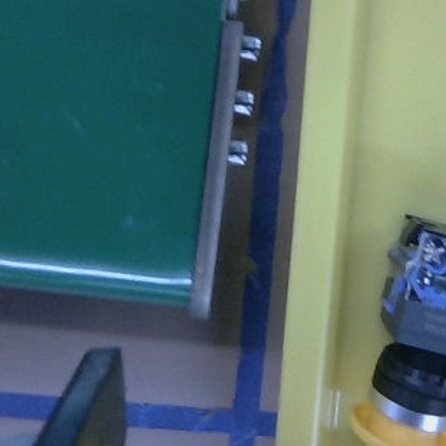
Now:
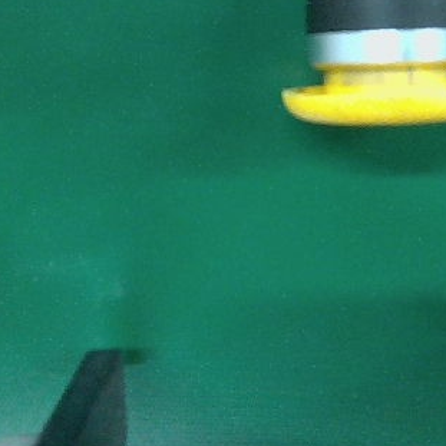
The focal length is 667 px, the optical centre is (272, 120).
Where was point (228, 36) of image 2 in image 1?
out of view
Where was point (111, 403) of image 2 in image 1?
on the gripper
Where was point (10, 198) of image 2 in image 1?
out of view
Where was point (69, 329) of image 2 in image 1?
out of view
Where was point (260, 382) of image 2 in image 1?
out of view
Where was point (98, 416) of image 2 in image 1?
on the gripper
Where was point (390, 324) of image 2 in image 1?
out of view
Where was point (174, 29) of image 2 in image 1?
out of view
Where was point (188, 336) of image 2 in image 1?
out of view
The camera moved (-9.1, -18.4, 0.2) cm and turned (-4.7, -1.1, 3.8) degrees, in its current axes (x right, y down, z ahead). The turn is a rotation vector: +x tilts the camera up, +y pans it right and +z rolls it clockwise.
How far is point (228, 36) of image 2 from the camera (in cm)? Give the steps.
In image 1: out of view, so can't triangulate
Depth: about 13.6 cm
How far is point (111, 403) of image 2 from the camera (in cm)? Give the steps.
In image 1: it moves with the camera, so can't triangulate
Depth: about 13.4 cm
